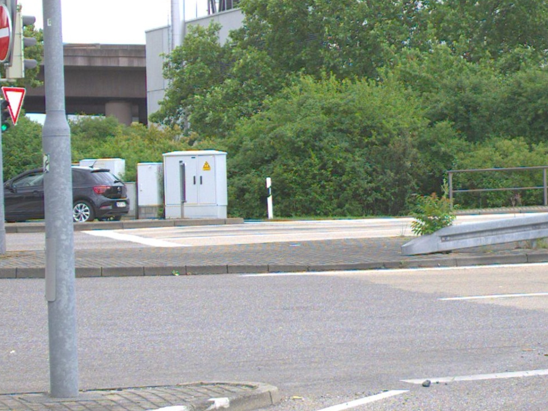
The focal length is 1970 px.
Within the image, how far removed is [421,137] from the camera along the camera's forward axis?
51178mm

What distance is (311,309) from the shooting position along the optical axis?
733 inches

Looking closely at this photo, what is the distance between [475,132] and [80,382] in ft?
128

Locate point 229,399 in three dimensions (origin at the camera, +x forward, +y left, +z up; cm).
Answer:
(1141, 26, -111)

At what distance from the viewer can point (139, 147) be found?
53.5m

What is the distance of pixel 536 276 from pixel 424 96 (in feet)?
103

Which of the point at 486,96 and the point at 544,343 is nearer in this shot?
the point at 544,343

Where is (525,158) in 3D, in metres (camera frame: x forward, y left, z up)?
(50.58, -6.48, 1.22)

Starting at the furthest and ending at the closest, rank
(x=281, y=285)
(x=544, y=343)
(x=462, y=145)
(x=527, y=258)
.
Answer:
(x=462, y=145) > (x=527, y=258) > (x=281, y=285) > (x=544, y=343)

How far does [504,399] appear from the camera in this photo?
1212 cm

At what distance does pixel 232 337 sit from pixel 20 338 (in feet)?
5.76

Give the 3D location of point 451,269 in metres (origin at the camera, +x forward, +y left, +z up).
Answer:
(24.28, -2.19, -0.79)

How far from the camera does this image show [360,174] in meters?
51.2

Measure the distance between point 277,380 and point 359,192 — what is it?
3768 centimetres

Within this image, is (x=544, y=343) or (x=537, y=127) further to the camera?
(x=537, y=127)

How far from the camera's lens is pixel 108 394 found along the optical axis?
12069 millimetres

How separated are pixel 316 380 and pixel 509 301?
6.52 m

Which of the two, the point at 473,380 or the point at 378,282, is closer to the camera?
the point at 473,380

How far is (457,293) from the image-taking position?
20357 mm

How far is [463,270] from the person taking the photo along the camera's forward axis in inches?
953

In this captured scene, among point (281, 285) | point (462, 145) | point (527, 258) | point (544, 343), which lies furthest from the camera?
point (462, 145)

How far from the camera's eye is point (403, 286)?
21.1m

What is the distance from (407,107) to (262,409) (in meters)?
40.1
